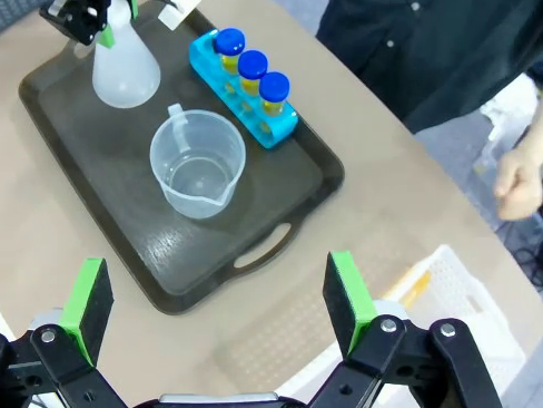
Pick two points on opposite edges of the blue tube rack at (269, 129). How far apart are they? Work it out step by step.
True size: about 17.5 cm
Edges: (197, 39), (287, 136)
Size in the image = sqrt((287 - 197)^2 + (136 - 39)^2) = 132 px
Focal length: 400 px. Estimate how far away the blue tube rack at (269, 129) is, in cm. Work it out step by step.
Depth = focal length * true size / size in the image = 400 * 17.5 / 132 = 53.0 cm
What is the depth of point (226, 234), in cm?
48.3
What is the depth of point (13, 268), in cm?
46.7
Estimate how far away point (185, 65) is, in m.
0.57
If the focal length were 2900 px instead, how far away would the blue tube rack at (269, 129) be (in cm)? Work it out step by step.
Depth = focal length * true size / size in the image = 2900 * 17.5 / 132 = 384.5 cm
